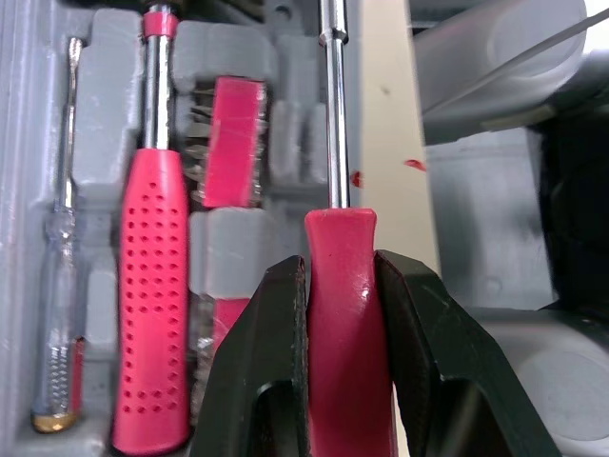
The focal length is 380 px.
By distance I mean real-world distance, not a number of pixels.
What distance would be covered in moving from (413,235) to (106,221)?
4.38 inches

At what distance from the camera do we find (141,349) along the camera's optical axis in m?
0.112

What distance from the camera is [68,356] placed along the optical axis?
4.48 inches

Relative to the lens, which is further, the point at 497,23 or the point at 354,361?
the point at 497,23

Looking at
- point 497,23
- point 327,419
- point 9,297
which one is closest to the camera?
point 327,419

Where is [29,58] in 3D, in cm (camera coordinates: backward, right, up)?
(-11.5, -8.8, 5.4)

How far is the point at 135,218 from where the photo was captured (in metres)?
0.115

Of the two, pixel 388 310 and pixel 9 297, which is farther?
pixel 9 297

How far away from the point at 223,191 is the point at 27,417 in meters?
0.088

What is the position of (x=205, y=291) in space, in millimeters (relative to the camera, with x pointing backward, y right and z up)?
(-119, -33, -19)

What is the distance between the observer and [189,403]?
0.387 ft

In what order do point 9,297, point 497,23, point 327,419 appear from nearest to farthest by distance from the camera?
point 327,419
point 9,297
point 497,23

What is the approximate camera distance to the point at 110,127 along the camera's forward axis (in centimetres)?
11.8

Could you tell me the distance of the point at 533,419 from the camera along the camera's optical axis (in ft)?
0.176

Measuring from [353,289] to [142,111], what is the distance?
9.2cm

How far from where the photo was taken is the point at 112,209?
0.393ft

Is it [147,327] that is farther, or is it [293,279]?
[147,327]

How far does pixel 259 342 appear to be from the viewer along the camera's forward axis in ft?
0.210

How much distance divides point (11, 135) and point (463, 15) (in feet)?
0.984

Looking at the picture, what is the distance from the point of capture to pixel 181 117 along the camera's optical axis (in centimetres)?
12.5

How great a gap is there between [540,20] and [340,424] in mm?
281

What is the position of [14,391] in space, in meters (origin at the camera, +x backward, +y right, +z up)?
(-0.107, -0.086, -0.047)

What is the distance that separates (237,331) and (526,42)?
28.0 centimetres
